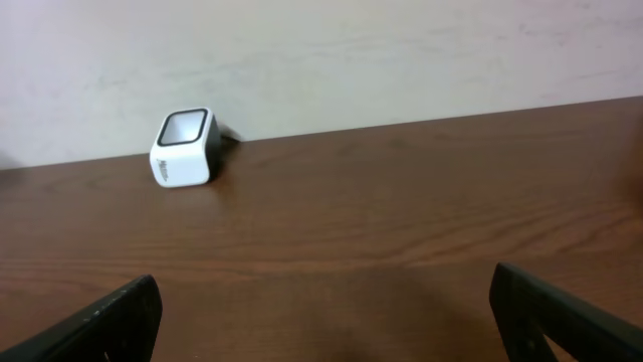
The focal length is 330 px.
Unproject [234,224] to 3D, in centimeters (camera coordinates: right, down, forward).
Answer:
(-10.6, 5.7, 41.1)

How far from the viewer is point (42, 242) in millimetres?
430

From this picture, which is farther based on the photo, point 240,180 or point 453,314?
point 240,180

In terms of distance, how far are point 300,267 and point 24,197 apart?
53.3 centimetres

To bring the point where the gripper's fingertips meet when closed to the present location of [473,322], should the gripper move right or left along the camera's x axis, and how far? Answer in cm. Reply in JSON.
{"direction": "right", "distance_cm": 12.5}

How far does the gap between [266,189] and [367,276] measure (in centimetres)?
21.5

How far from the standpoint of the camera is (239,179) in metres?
0.511

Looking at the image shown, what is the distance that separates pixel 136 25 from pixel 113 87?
123 millimetres

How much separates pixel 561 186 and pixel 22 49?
0.842 metres

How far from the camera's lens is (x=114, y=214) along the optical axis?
1.529 feet

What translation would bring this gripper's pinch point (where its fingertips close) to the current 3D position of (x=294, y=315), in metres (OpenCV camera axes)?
(-0.021, 0.085, 0.192)

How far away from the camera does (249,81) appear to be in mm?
570

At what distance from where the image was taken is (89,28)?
0.524 metres

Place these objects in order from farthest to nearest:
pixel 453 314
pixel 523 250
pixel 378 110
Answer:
pixel 378 110, pixel 523 250, pixel 453 314

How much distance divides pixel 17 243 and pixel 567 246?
2.158 feet

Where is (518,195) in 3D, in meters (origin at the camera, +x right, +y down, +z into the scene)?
(0.242, 0.019, 0.391)

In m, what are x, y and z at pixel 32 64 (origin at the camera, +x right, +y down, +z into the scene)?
(-0.494, -0.198, 0.558)

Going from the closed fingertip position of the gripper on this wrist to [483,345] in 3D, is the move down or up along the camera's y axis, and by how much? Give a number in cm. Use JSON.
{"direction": "down", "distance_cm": 9.0}

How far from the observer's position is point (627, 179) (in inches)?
15.41

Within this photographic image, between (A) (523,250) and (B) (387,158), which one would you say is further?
(B) (387,158)

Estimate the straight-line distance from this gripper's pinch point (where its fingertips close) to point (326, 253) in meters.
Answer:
0.256

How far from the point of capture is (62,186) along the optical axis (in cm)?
57.0

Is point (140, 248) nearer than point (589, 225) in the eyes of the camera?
No

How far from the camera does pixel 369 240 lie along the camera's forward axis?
0.356m

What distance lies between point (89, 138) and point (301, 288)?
56.3 cm

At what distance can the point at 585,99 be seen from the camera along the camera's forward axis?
588 mm

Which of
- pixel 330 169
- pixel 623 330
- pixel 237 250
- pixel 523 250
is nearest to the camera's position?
pixel 623 330
